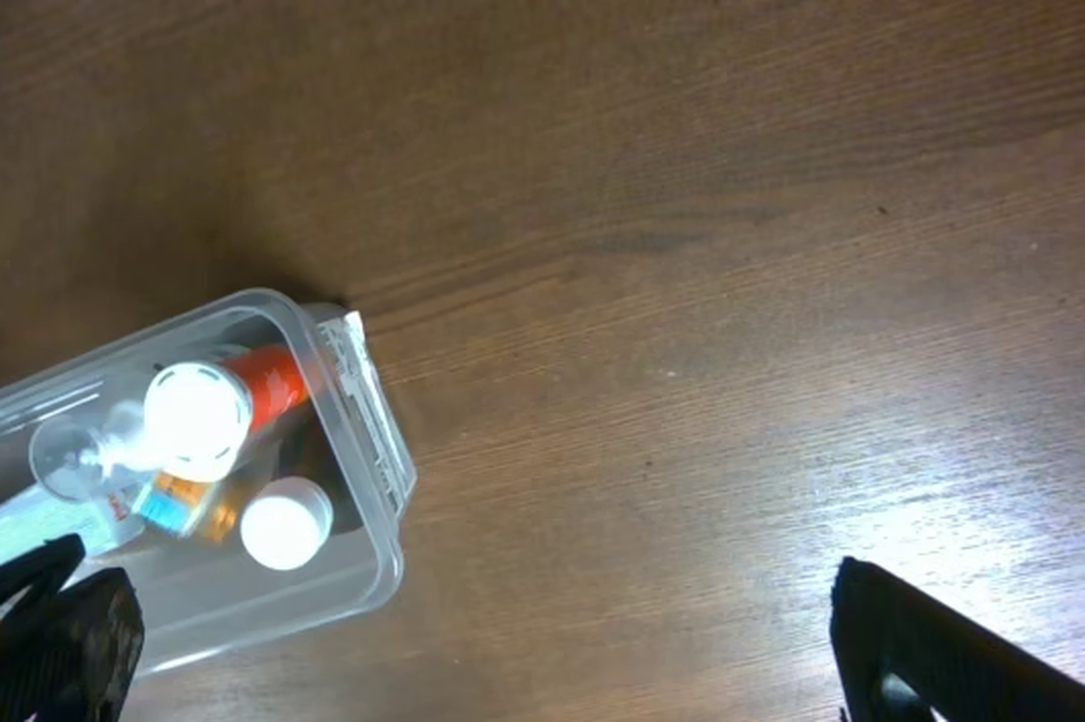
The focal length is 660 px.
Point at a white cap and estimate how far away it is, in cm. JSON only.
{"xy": [288, 519], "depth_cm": 23.9}
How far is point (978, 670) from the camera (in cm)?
6.5
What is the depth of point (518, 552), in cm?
35.3
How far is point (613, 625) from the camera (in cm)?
35.3
